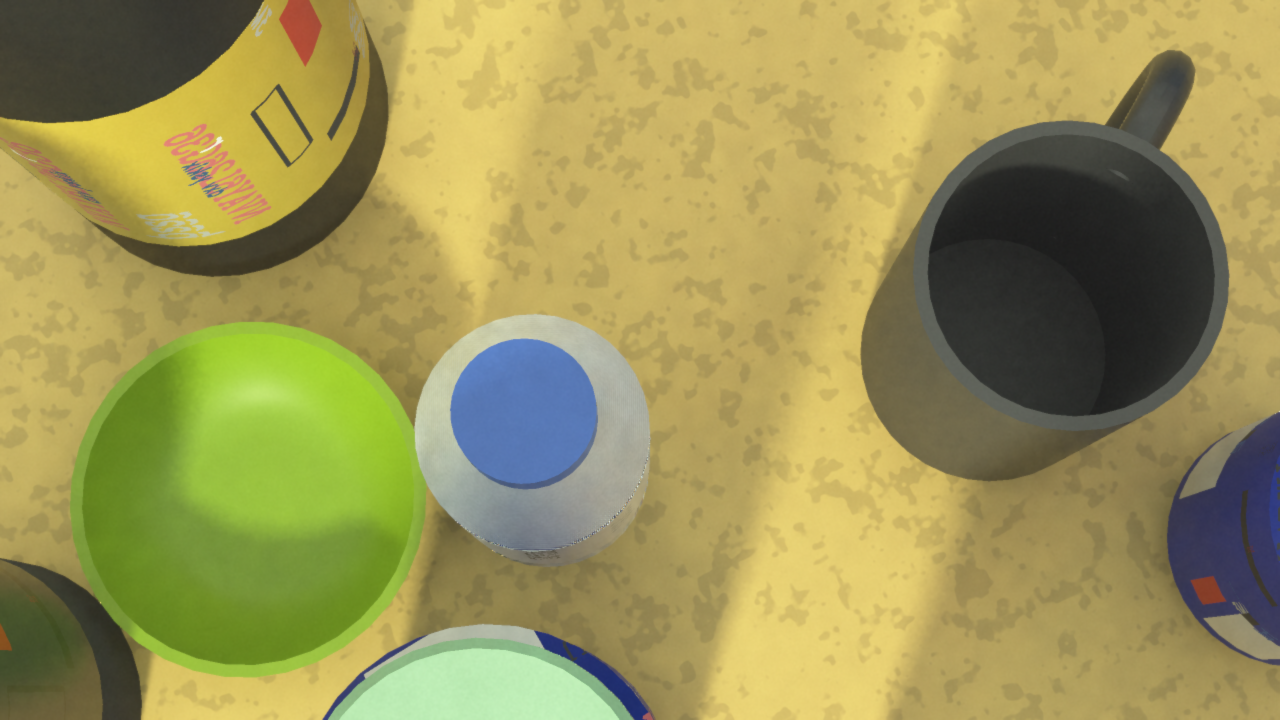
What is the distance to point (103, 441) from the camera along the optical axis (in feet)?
1.737

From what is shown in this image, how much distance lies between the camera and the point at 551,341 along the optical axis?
1.521 ft

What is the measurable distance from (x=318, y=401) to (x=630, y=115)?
4.35 inches

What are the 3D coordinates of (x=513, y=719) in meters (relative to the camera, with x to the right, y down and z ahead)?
(-0.023, 0.067, 0.398)

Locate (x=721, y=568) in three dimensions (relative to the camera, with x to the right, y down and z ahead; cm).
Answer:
(2.1, 5.3, 54.7)

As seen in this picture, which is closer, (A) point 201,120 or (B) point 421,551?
(A) point 201,120

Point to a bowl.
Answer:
(247, 499)

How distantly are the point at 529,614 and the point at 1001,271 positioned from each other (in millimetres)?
150

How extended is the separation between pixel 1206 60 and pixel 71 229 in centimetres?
30.1

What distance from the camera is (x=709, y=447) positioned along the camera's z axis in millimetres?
551

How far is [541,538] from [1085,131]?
14.5 centimetres

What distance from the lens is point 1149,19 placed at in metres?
0.568

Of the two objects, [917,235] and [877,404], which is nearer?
[917,235]

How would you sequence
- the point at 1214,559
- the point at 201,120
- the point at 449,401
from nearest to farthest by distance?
the point at 201,120
the point at 449,401
the point at 1214,559

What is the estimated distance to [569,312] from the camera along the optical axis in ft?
1.826

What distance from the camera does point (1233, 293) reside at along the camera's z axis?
55.7cm

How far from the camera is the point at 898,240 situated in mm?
559

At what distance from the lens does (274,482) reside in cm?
54.6

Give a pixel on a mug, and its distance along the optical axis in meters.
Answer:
(1049,291), 0.553 meters
